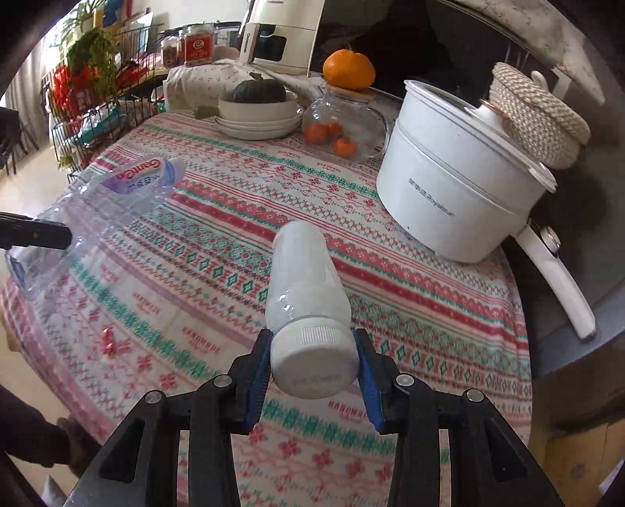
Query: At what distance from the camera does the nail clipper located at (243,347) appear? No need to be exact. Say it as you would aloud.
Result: not in frame
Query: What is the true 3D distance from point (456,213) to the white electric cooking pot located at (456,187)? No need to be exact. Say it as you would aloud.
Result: thirty millimetres
